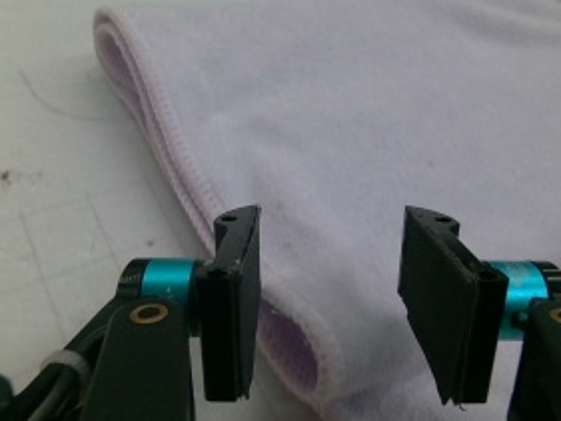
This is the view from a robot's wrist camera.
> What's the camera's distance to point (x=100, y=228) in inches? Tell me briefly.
Its depth is about 5.3 inches.
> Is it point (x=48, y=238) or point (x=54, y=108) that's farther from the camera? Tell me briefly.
The more distant is point (x=54, y=108).
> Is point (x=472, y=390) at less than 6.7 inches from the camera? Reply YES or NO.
YES
